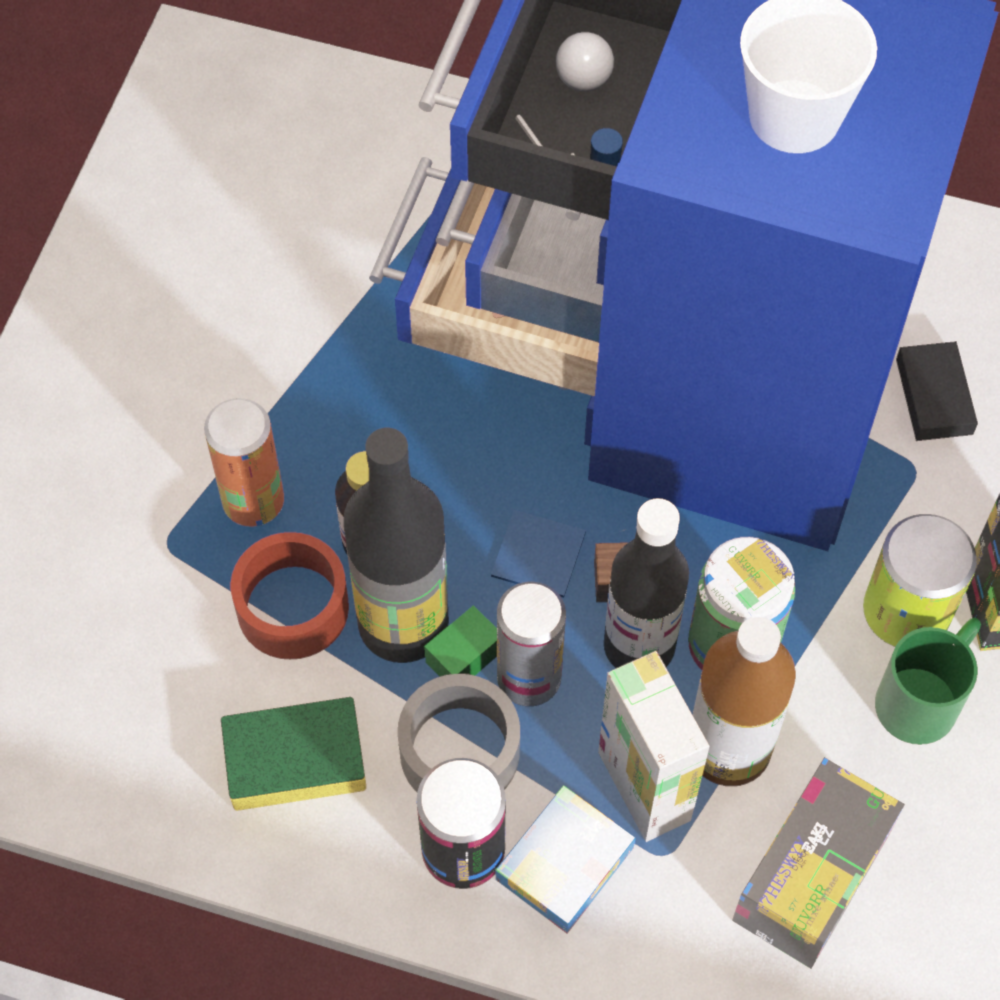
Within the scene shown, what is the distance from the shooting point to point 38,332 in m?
1.898

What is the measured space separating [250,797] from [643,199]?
57.2 cm

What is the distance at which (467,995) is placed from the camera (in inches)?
99.44

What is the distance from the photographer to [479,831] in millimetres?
1557

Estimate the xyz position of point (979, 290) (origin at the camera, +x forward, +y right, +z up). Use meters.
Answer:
(1.919, 0.433, 0.189)

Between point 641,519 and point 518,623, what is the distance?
13.8cm

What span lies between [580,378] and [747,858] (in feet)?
1.338

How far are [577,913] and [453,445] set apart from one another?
435mm

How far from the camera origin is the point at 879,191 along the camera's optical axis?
1440 millimetres

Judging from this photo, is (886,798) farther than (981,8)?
Yes

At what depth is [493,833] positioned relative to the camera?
5.151 ft

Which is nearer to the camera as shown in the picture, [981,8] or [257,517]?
[981,8]

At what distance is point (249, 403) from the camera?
1.709 m

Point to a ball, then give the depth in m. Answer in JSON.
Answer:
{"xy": [584, 61], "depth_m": 1.544}

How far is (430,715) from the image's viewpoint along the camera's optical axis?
172.2 centimetres

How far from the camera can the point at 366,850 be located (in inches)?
66.00

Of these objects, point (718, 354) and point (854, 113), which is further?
point (718, 354)

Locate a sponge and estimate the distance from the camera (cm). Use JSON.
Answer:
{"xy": [293, 753], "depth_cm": 167.8}

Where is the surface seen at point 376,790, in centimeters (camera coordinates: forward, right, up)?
(169.9, -9.9, -23.2)
